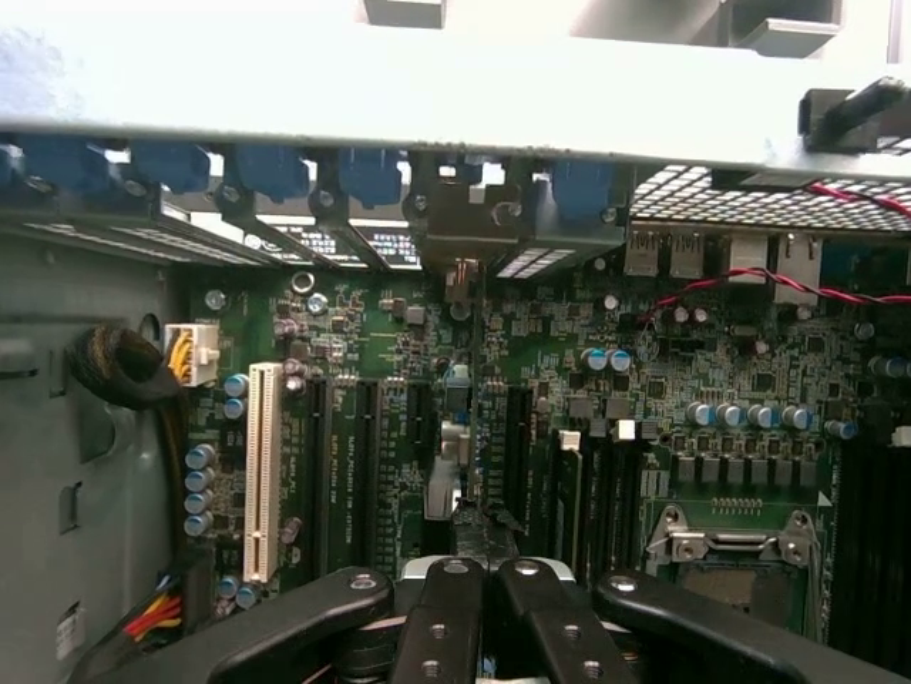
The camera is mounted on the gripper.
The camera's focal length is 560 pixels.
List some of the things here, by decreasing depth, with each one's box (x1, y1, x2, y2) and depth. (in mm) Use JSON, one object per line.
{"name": "green computer motherboard", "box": [191, 261, 890, 638], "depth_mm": 234}
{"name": "black PCIe slot", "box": [352, 380, 380, 567], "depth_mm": 231}
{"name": "black PCIe slot", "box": [406, 380, 436, 466], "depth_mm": 229}
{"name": "black PCIe slot", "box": [502, 386, 532, 526], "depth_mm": 229}
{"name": "black PCIe slot", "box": [302, 378, 332, 579], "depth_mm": 227}
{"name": "blue capacitor", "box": [235, 584, 260, 610], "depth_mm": 226}
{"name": "blue capacitor", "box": [216, 576, 241, 600], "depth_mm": 226}
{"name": "blue capacitor", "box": [184, 443, 215, 470], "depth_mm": 225}
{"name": "blue capacitor", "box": [223, 373, 249, 398], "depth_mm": 225}
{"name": "blue capacitor", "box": [185, 467, 215, 493], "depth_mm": 225}
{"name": "blue capacitor", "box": [184, 489, 214, 514], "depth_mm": 224}
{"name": "blue capacitor", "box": [223, 398, 246, 420], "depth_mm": 224}
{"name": "blue capacitor", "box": [184, 512, 214, 537], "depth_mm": 224}
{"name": "white PCI slot", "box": [243, 362, 282, 583], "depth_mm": 218}
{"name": "white power connector", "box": [165, 323, 221, 388], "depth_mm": 213}
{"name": "blue plastic latch", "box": [339, 148, 401, 209], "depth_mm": 111}
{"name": "blue plastic latch", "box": [130, 140, 211, 194], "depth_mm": 111}
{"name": "blue plastic latch", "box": [552, 161, 614, 221], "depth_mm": 110}
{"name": "blue plastic latch", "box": [16, 134, 111, 194], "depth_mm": 110}
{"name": "blue plastic latch", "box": [233, 144, 310, 204], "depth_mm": 109}

